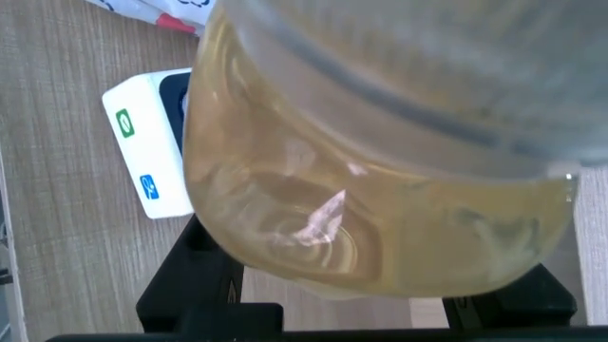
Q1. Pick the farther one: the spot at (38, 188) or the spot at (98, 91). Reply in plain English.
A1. Between the spot at (38, 188) and the spot at (98, 91), the object deeper in the scene is the spot at (98, 91).

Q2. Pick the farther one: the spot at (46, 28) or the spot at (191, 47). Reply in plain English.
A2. Between the spot at (46, 28) and the spot at (191, 47), the object deeper in the scene is the spot at (191, 47).

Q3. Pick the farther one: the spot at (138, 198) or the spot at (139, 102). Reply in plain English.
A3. Between the spot at (138, 198) and the spot at (139, 102), the object deeper in the scene is the spot at (138, 198).

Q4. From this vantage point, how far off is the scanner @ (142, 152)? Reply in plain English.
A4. The image puts the scanner @ (142, 152) at a depth of 201 mm.

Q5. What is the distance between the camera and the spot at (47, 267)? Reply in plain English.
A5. From where the picture was taken, the spot at (47, 267) is about 185 mm away.

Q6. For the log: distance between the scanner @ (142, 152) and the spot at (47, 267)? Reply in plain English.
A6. The segment joining the scanner @ (142, 152) and the spot at (47, 267) has a length of 87 mm.

